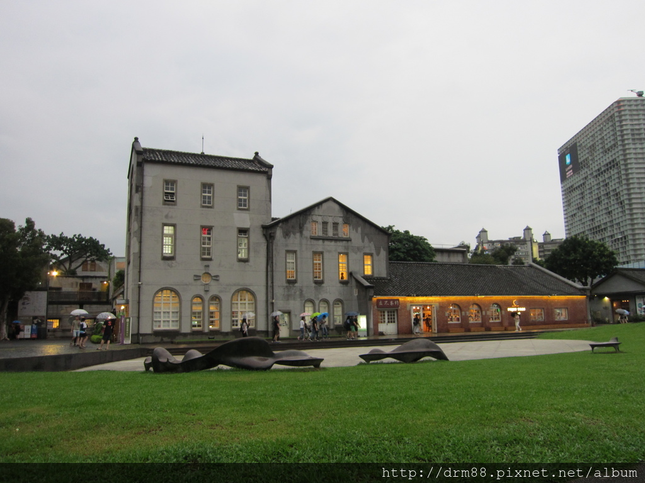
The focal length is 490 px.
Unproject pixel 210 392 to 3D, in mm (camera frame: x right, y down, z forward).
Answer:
(-2164, 2932, 9492)

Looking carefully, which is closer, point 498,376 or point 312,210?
point 498,376

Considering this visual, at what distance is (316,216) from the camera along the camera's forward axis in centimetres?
3759

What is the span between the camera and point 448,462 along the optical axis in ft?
17.2

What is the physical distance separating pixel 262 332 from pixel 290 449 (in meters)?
29.2

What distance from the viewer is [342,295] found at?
37.4m

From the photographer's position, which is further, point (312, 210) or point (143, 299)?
point (312, 210)

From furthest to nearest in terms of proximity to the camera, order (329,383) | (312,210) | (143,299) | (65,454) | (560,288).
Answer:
(560,288), (312,210), (143,299), (329,383), (65,454)

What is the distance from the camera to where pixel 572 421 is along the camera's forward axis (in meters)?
6.63

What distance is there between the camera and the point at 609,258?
56531 millimetres

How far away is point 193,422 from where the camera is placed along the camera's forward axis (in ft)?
22.4

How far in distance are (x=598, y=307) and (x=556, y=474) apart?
55585 mm

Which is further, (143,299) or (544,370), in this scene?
(143,299)

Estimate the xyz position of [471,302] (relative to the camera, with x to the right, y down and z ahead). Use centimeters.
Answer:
(1240, 511, 4081)

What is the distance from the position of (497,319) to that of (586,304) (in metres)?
9.55

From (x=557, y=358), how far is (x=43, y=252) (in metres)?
43.9

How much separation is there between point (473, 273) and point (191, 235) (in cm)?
2534

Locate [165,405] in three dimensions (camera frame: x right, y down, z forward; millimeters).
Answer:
(-2553, 2676, 8000)

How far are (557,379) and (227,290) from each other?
2596cm

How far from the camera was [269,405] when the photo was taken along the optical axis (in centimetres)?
792

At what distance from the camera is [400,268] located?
42.1 m

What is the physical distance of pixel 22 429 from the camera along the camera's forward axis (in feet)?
21.2

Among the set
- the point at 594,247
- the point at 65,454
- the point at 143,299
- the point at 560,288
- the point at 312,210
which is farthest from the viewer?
the point at 594,247
